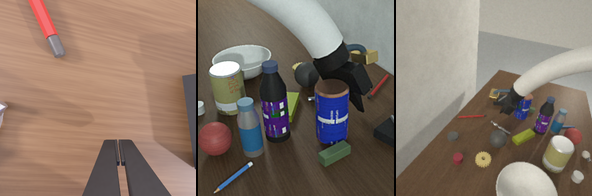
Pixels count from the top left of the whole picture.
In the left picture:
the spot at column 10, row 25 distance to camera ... 10.1 centimeters
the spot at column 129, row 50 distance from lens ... 11.6 centimeters
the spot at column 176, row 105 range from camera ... 12.5 centimeters
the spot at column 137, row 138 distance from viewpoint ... 11.9 centimeters
